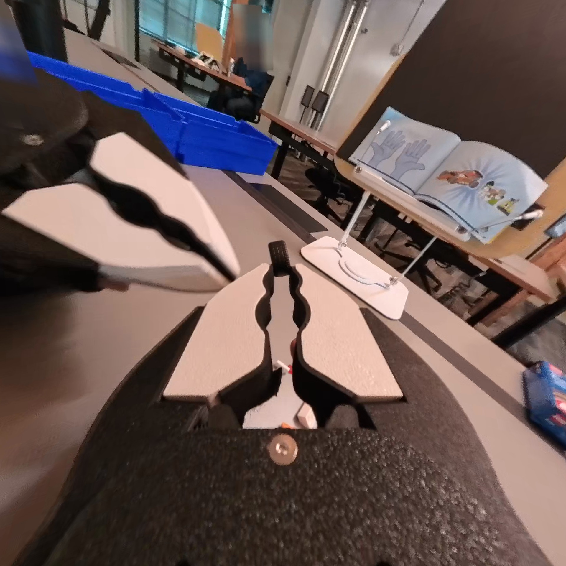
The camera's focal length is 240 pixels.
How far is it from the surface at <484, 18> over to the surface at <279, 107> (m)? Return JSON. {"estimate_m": 5.63}
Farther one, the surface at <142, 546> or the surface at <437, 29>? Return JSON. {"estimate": "surface at <437, 29>"}
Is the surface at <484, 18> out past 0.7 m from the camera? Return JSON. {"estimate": false}
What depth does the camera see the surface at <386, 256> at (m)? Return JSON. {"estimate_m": 2.63}
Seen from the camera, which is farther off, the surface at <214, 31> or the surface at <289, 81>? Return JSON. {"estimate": "surface at <289, 81>"}
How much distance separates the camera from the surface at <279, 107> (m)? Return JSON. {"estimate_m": 4.94}
